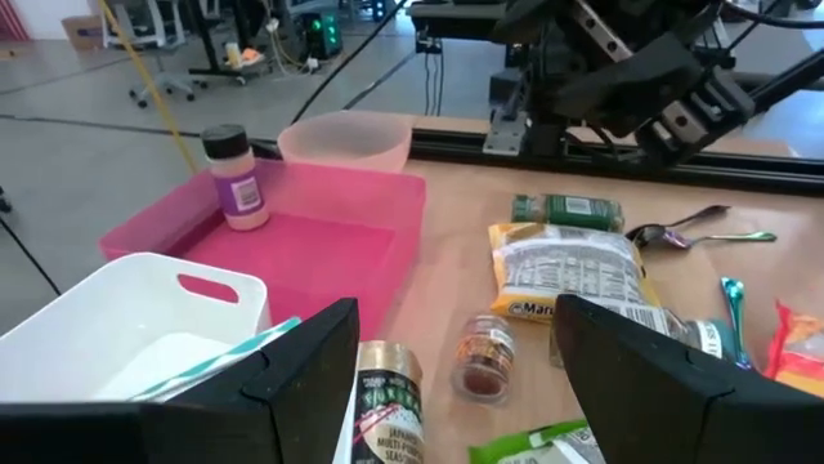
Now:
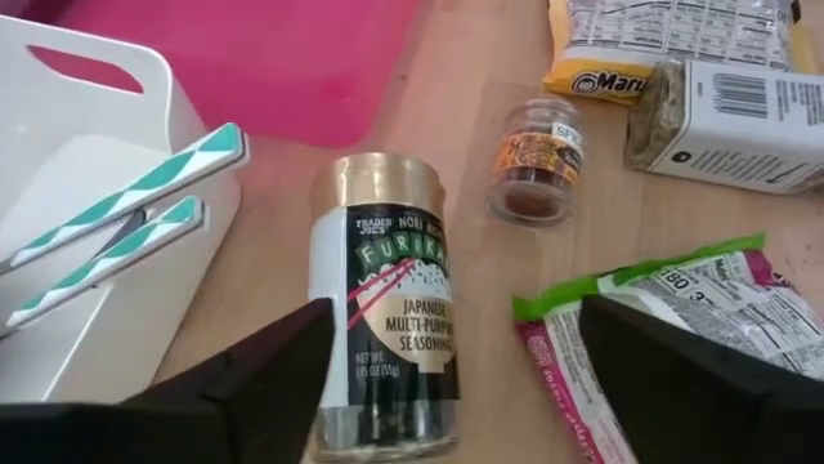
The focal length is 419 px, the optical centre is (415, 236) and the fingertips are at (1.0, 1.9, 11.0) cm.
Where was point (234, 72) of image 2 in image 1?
[298, 292]
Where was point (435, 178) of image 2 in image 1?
[415, 359]
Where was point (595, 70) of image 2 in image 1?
[521, 300]
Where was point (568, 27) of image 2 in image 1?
[504, 276]
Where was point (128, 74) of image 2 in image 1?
[234, 291]
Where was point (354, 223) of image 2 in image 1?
[362, 380]
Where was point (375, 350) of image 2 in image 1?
[369, 457]
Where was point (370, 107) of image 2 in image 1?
[377, 318]
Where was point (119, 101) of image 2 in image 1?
[217, 308]
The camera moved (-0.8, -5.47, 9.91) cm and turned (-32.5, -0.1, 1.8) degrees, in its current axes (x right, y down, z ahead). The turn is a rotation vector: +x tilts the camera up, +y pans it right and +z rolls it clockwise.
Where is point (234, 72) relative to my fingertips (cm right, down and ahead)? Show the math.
In image 1: (298, 292)
Lens distortion: small
Corrected for the turn = (298, 292) rotated by (32.5, 0.1, -1.8) degrees = (286, 46)
Disparity in x = 286 - 234 = 52 px
Pixels from centre = 286 - 415 = -129 px
Depth = (focal length * move right - pixels from centre * move ahead) / disparity = (419 * (-0.8) - (-129) * 9.91) / 52 = (-335.2 - (-1278.39)) / 52 = 943.19 / 52 = 18.1 cm
Right of the camera = (x - centre x) * depth / focal length = (234 - 415) * 18.1 / 419 = -7.8 cm
Down from the camera = (y - centre y) * depth / focal length = (72 - 236) * 18.1 / 419 = -7.1 cm
From the fingertips = (right, down, depth) - fingertips = (-7.8, -7.1, 18.1) - (1.0, 1.9, 11.0) = (-8.8, -9.0, 7.1) cm
Would the fingertips close on that exact spot? no
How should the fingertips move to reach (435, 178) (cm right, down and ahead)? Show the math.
In image 1: (415, 359)
Lens distortion: small
Corrected for the turn = (415, 359) rotated by (32.5, 0.1, -1.8) degrees = (416, 115)
Disparity in y = 115 - 178 = -63 px
Pixels from centre = 115 - 236 = -121 px
Depth = (focal length * move down - pixels from centre * move ahead) / disparity = (419 * (-5.47) - (-121) * 9.91) / (-63) = (-2291.93 - (-1199.11)) / (-63) = -1092.82 / (-63) = 17.3 cm
Right of the camera = (x - centre x) * depth / focal length = (435 - 415) * 17.3 / 419 = 0.8 cm
Down from the camera = (y - centre y) * depth / focal length = (178 - 236) * 17.3 / 419 = -2.4 cm
From the fingertips = (right, down, depth) - fingertips = (0.8, -2.4, 17.3) - (1.0, 1.9, 11.0) = (-0.2, -4.3, 6.3) cm
Would the fingertips close on that exact spot? no
